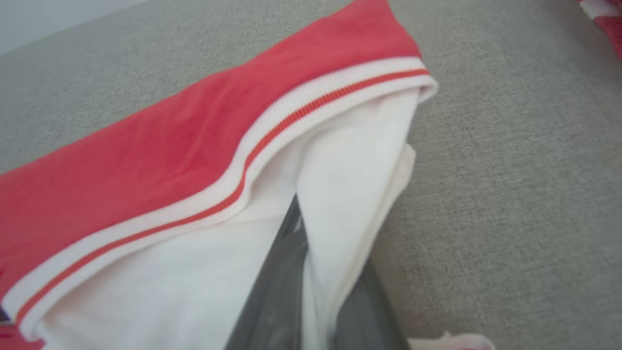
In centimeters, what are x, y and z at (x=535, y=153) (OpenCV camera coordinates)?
(9.3, -0.9, 11.0)

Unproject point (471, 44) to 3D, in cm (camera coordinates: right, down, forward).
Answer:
(8.8, -7.2, 15.1)

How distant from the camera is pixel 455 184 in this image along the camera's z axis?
0.110 meters

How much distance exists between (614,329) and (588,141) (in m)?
0.074

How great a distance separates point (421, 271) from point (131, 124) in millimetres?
171

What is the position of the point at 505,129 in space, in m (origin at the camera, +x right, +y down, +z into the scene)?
(0.086, -0.020, 0.118)

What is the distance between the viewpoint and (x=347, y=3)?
7.73 inches

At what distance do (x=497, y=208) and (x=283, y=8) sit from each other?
19.5 cm

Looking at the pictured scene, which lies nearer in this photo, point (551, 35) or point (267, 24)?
point (551, 35)

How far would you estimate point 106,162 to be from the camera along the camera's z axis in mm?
155

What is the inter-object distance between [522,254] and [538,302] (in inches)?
0.64

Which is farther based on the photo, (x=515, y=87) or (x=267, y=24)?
(x=267, y=24)

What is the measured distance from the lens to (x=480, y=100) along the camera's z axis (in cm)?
12.9

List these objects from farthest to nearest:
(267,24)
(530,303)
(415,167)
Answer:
(267,24)
(415,167)
(530,303)

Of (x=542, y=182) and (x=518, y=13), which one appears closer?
(x=542, y=182)

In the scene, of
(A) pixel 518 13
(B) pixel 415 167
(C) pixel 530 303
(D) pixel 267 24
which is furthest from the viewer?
(D) pixel 267 24

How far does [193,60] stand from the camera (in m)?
0.192

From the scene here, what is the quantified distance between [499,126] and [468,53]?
0.052m

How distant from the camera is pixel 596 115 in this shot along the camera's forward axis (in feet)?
0.371

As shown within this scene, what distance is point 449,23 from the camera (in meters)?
0.165

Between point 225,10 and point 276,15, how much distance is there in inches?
2.05

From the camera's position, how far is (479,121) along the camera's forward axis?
0.123m

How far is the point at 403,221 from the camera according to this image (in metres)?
0.107
